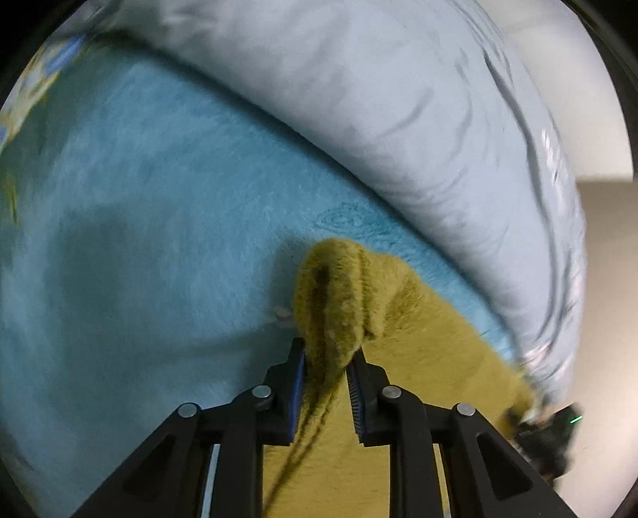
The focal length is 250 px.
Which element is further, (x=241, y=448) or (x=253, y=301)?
(x=253, y=301)

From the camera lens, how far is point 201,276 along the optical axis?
11.6 centimetres

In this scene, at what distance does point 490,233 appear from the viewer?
184 mm

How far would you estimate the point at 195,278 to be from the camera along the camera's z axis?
11.4cm

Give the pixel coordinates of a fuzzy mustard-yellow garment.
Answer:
(423, 343)

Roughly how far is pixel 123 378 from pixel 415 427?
14.2cm

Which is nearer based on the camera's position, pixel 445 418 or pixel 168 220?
pixel 445 418

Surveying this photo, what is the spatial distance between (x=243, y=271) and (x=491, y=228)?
208 millimetres

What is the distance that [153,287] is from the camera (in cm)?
10.4

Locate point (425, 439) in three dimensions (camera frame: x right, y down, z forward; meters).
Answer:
(0.027, 0.042, 0.049)

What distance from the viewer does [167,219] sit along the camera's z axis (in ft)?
0.35

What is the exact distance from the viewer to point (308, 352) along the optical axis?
0.10 meters

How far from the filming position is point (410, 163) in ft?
0.47

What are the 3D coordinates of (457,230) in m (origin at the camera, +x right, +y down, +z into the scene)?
(0.115, -0.039, 0.183)

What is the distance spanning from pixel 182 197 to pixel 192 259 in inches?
1.39

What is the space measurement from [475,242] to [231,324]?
0.680ft

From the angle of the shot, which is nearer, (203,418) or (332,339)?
(203,418)

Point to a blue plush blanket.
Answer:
(160,199)

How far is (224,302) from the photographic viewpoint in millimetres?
121
